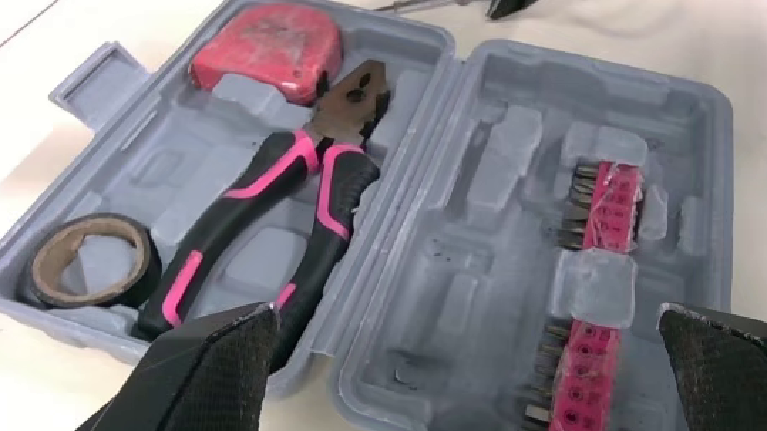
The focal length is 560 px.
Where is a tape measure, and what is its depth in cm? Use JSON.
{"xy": [268, 53], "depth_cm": 25.6}
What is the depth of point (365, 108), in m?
0.243
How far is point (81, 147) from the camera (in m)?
0.244
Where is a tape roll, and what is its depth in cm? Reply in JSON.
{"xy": [88, 259], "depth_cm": 20.3}
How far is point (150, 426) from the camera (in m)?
0.060
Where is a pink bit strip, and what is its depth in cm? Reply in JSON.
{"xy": [582, 390], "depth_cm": 17.7}
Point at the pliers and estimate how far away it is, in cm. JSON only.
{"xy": [340, 197], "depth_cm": 21.6}
